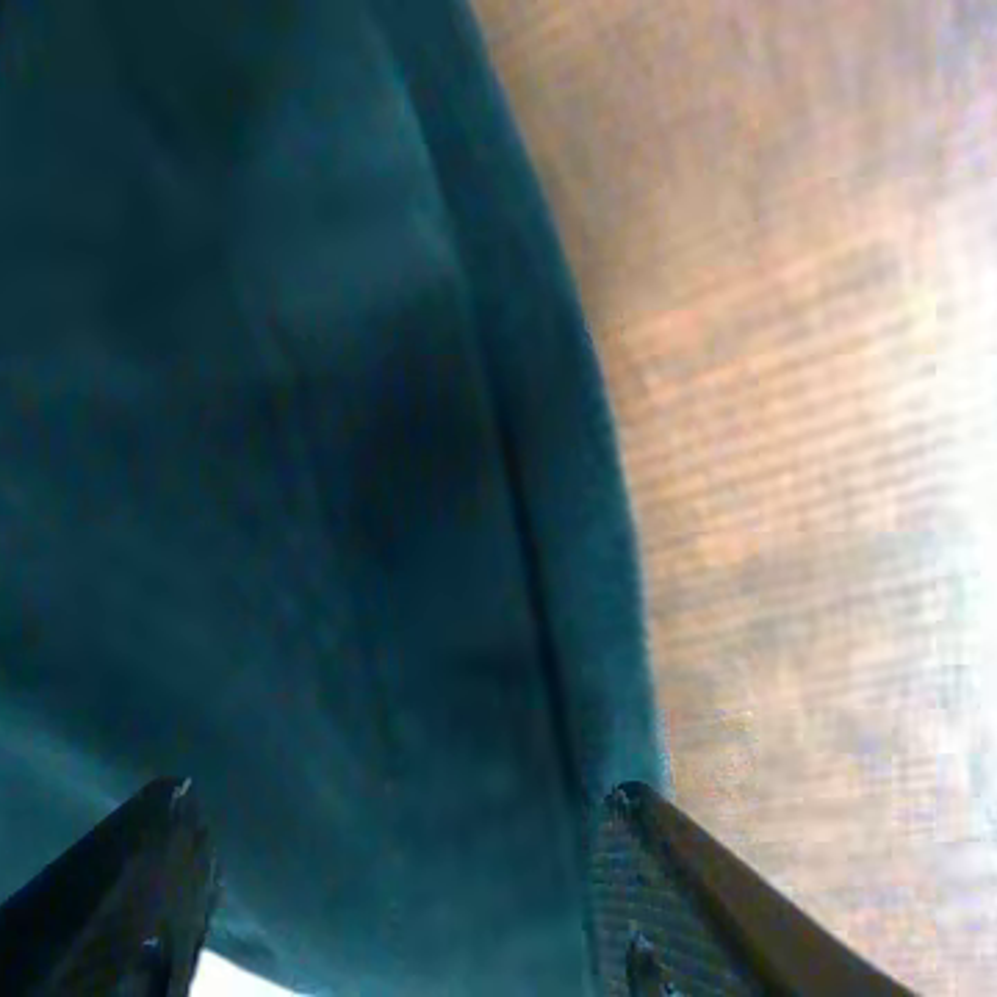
The fabric near (67, 472): how far above or below the gripper axis, as the wrist camera sees it? Measure in cm. Answer: Up by 2.5 cm.
Project the fingertip-to-fabric near (67, 472) vector onto the approach axis: how long is it? Measure in cm. Answer: 3.7 cm.
